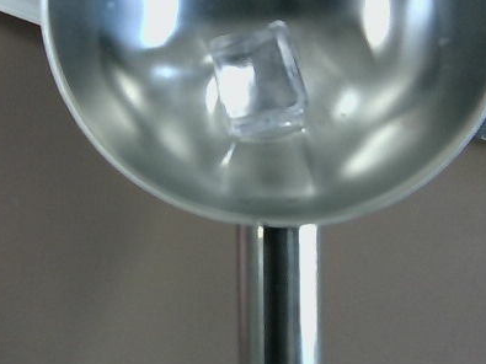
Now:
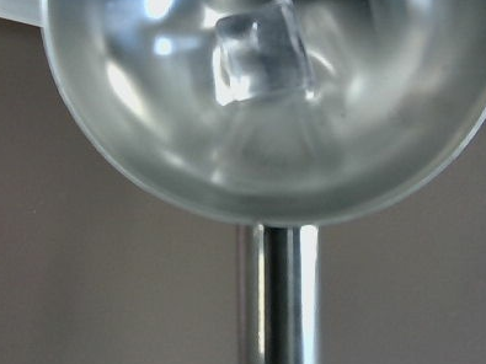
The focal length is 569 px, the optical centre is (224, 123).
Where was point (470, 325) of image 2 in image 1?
out of view
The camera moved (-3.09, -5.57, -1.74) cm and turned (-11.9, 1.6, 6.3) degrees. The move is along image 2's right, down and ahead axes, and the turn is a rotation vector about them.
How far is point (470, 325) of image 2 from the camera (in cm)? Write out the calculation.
In image 1: out of view, so can't triangulate
Estimated depth ≈ 38.8 cm
